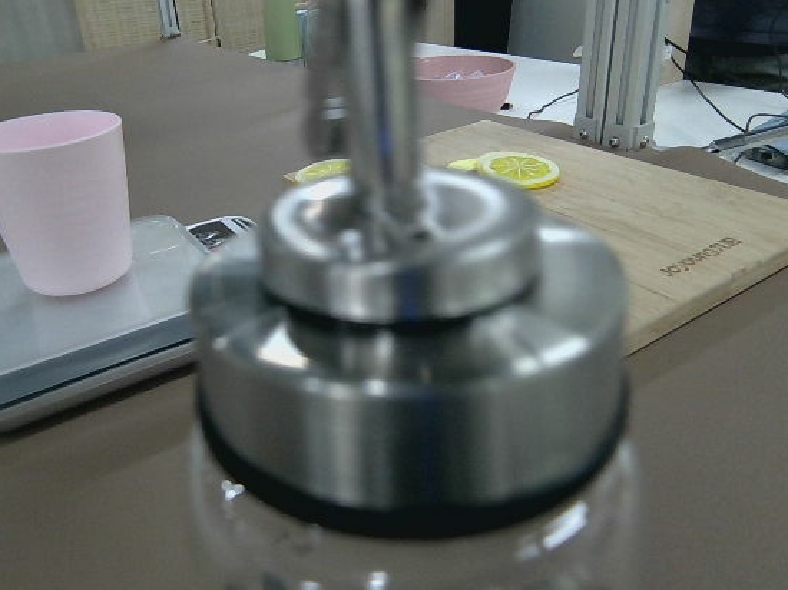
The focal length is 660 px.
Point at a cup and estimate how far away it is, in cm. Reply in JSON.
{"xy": [47, 198], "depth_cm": 31.3}
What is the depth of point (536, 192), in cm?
49.0
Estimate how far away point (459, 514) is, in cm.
20.4
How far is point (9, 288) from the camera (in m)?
0.365
